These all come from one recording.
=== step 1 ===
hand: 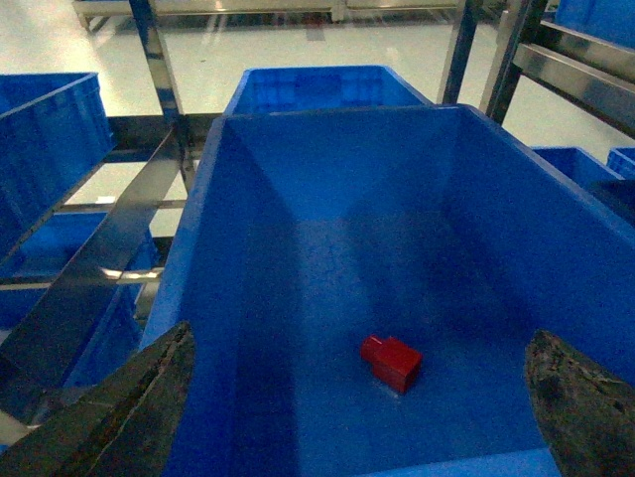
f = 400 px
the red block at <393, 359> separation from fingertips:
29 cm
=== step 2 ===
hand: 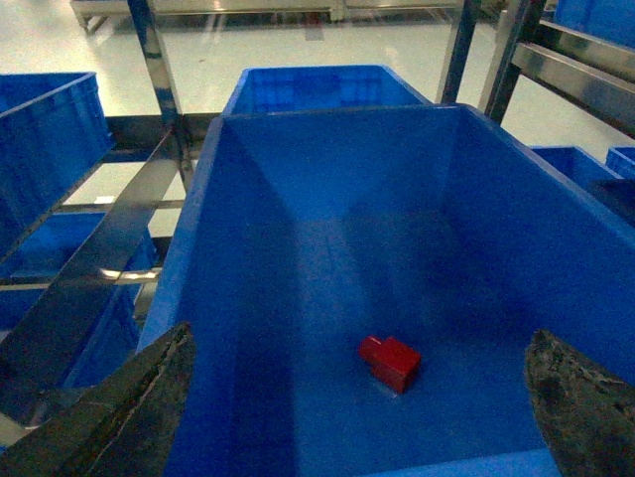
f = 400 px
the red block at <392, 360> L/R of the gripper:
right
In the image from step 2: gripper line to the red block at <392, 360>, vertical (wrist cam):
21 cm down
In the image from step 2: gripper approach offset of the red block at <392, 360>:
19 cm
